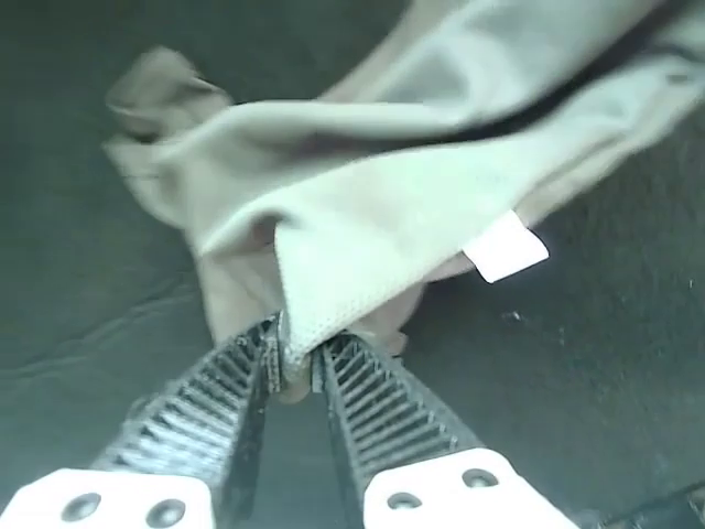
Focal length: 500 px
1. At what distance from the camera does the spot at (26,100) appear? (in m) Answer in JSON.
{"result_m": 0.323}
2. Which one's further back, the spot at (164,427) or the spot at (595,229)? Answer in JSON.
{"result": "spot at (595,229)"}
3. The spot at (408,339) — depth? (in m) Answer in JSON.
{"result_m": 0.284}
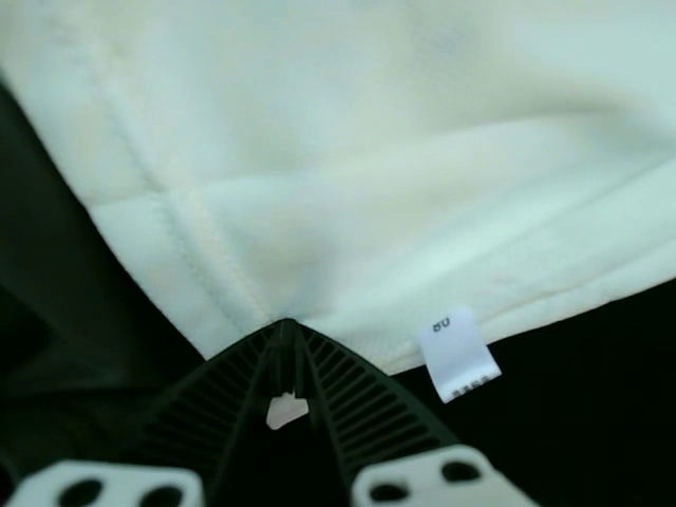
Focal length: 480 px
4. At what distance from the camera does the spot at (58,110) appear? (in m) Answer in JSON.
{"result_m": 0.131}
5. The spot at (382,129) — depth? (in m) Answer in JSON.
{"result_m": 0.136}
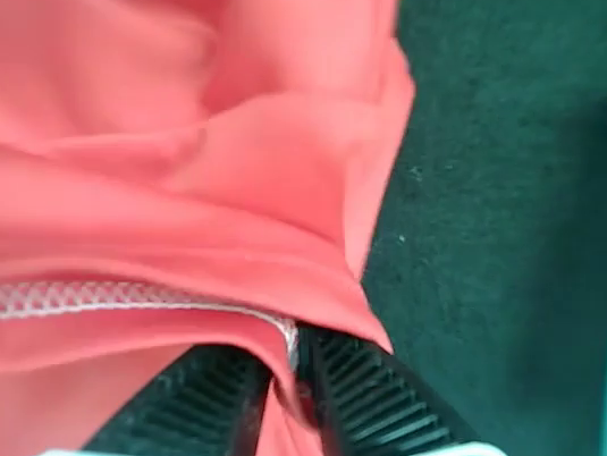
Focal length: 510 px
6. At what distance from the camera does the spot at (512,61) appear? (in m) Answer in JSON.
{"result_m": 0.135}
7. The spot at (578,10) — depth? (in m) Answer in JSON.
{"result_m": 0.132}
